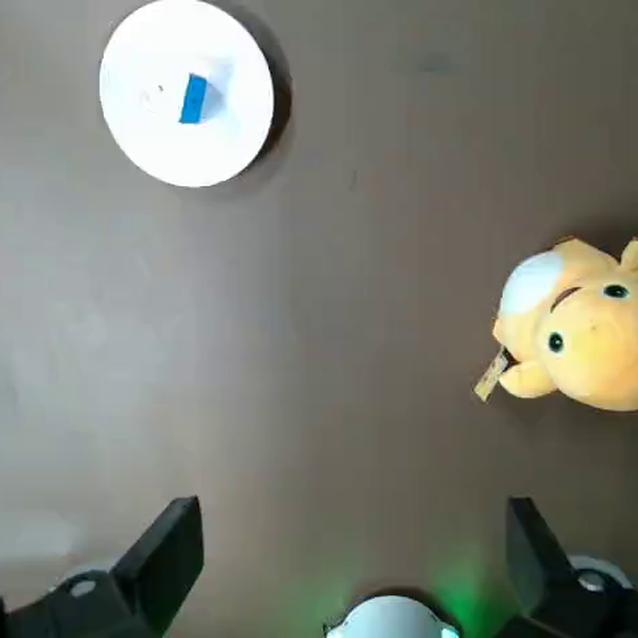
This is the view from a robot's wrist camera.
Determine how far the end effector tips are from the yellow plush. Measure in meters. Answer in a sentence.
The distance from the fingertips to the yellow plush is 0.286 m.

